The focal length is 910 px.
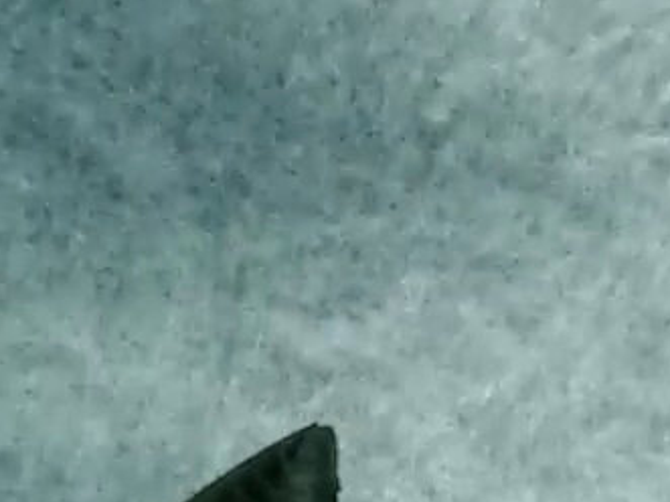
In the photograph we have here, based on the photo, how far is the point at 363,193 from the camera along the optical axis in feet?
0.540

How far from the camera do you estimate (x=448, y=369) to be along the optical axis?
16.7cm

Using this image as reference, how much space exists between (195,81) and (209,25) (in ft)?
0.033

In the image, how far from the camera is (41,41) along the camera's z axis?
16.4cm

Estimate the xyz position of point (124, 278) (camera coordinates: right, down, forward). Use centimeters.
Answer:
(-3.7, 0.5, 16.7)

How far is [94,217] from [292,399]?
4.8 centimetres

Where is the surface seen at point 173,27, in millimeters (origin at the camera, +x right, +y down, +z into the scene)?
(-28, -39, 163)

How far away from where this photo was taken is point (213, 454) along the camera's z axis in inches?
6.67

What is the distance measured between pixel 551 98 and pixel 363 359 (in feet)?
0.192

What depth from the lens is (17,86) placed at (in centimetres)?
16.4

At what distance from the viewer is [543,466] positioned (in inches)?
6.66

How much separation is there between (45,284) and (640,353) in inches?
4.30

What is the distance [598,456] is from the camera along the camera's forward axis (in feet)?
0.554

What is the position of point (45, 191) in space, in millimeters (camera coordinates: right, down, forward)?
(-50, -10, 166)

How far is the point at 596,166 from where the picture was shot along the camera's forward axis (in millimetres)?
164

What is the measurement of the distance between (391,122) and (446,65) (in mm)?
14

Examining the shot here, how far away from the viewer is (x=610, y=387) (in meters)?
0.168
